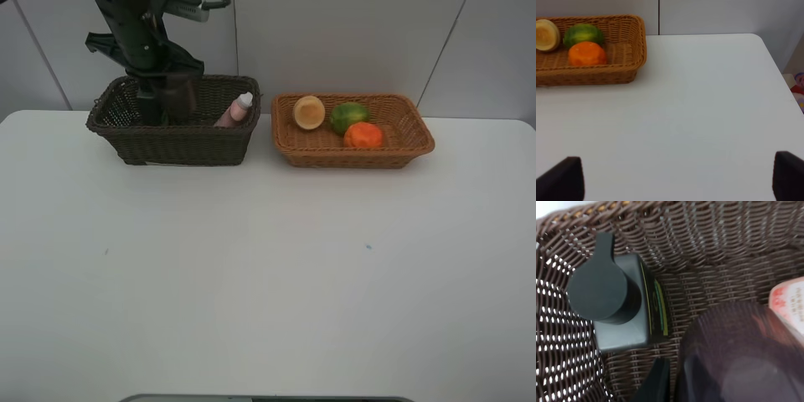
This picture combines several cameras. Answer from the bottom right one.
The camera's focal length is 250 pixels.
Input: Distance, the point at (618, 271) to the dark green pump bottle located at (626, 308), in cm? Reply in plain English.
Output: Estimated: 2.0 cm.
Input: Distance, the point at (618, 276) to the point at (722, 255), in cm? Reply in plain English.
Output: Estimated: 14.8 cm.
Input: Distance, the point at (596, 226) to the point at (588, 276), in cm? Reply in plain English.
Output: Estimated: 9.5 cm.
Input: Distance, the point at (601, 309) to the point at (587, 249), in cm? Reply in plain English.
Output: Estimated: 12.9 cm.
Input: Tell me if the dark green pump bottle located at (626, 308) is beyond 6 cm from the camera.
Output: yes
Input: Give the depth of the point at (588, 276) relative to the camera. Give it in cm. Reply in plain English.
Output: Roughly 13.3 cm.
Input: The point at (596, 226) is how far from the camera, in cm? Reply in plain English.
Output: I'd estimate 21.3 cm.
